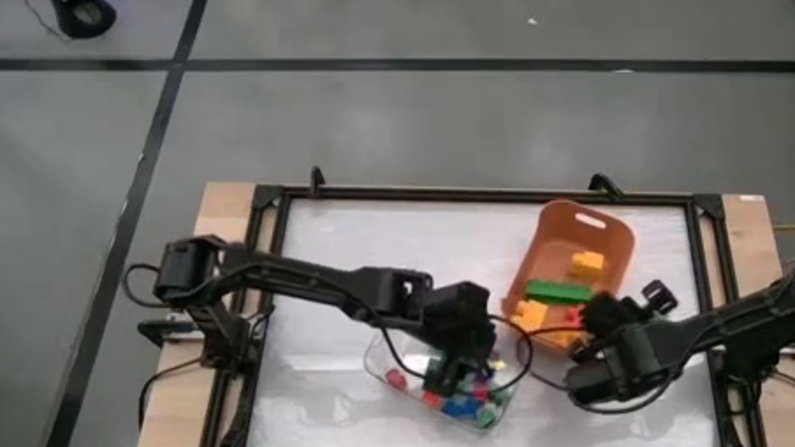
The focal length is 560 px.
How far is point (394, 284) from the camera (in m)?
0.738
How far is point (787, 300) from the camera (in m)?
0.650
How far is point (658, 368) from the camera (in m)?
0.678
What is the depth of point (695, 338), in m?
0.679
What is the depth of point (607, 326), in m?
0.813
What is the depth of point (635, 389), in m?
0.705
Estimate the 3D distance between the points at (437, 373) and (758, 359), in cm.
50.7
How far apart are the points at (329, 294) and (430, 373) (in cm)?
22.5
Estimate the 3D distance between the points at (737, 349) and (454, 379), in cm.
46.4
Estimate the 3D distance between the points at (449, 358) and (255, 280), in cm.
31.4
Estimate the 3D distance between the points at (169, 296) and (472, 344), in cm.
39.4
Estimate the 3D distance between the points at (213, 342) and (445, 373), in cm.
37.7
